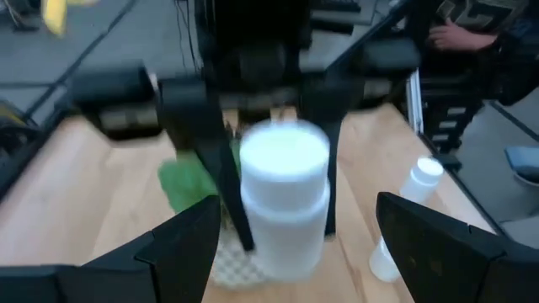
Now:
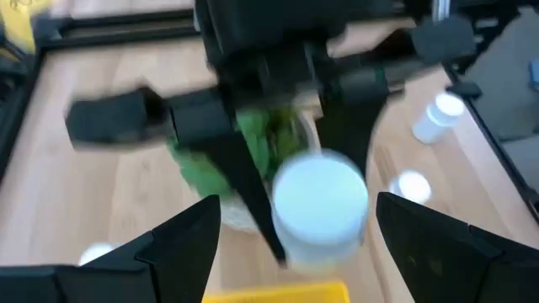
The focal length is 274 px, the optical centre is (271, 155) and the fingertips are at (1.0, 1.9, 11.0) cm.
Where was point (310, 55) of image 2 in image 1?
[283, 57]
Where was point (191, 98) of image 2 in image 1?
[179, 81]
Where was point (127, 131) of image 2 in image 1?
[122, 107]
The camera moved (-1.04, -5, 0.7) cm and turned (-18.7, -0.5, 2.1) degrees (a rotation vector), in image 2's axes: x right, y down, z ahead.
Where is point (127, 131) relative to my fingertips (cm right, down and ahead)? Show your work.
Match in image 1: (122, 107)
Lens distortion: small
With the camera's turn undone = (122, 107) rotated by (18.7, 0.5, -2.1) degrees = (104, 12)
Disparity in y = 12 - 131 = -119 px
Pixels from centre = 12 - 155 = -143 px
Depth = (focal length × move down - pixels from centre × move ahead) / disparity = (274 × (-5) - (-143) × 0.7) / (-119) = (-1370 - (-100.1)) / (-119) = -1269.9 / (-119) = 10.7 cm
Right of the camera = (x - centre x) × depth / focal length = (127 - 271) × 10.7 / 274 = -5.6 cm
Down from the camera = (y - centre y) × depth / focal length = (131 - 155) × 10.7 / 274 = -0.9 cm
From the fingertips = (right, down, depth) - fingertips = (-5.6, -0.9, 10.7) - (1.0, 1.9, 11.0) = (-6.6, -2.8, -0.3) cm
Would closing now pinch that exact spot? no
